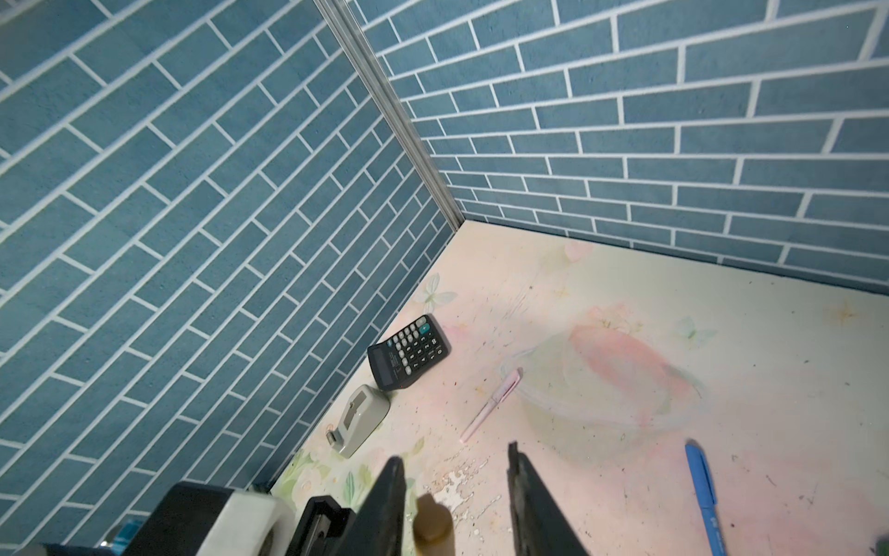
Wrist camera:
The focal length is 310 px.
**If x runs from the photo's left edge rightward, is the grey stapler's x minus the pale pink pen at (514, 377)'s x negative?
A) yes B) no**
A

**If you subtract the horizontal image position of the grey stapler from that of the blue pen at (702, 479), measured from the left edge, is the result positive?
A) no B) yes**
B

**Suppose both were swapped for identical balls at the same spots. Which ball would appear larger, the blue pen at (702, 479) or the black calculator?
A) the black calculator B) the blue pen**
B

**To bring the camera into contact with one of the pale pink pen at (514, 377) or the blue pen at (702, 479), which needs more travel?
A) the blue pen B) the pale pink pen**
B

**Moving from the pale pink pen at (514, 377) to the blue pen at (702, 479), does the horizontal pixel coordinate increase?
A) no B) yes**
B

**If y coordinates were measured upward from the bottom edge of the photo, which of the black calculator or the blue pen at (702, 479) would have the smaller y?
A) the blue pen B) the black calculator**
A

